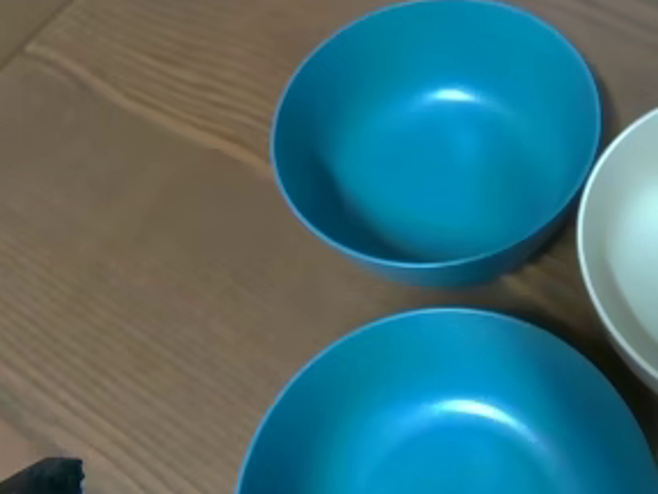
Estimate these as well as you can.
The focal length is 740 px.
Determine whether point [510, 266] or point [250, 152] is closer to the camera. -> point [510, 266]
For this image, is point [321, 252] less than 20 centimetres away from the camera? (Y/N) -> N.
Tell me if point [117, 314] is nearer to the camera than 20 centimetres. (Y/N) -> N.
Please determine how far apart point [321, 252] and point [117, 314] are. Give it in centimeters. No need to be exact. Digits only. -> 12
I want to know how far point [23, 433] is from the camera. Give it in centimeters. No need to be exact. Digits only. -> 42
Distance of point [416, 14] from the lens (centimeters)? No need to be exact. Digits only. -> 42
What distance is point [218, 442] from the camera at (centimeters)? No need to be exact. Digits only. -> 39
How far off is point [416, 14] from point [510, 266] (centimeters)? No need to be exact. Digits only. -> 16
